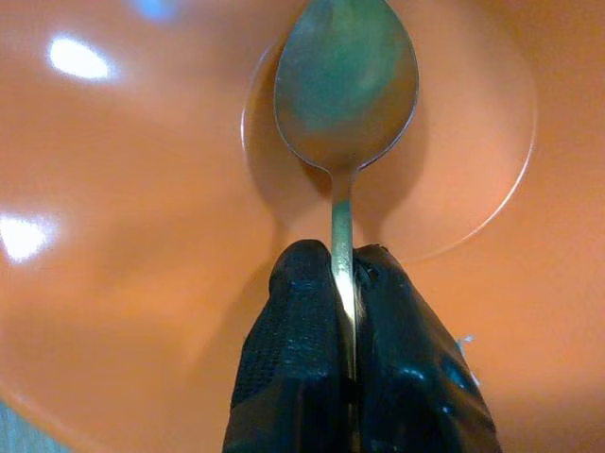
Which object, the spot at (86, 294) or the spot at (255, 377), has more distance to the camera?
The spot at (86, 294)
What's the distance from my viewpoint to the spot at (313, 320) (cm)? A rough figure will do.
7 cm
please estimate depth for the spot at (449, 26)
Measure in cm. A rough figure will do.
12 cm
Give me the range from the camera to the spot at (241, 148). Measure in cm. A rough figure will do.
13 cm
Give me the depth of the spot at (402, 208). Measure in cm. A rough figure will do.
13 cm
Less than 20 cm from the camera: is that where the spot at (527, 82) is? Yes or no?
Yes
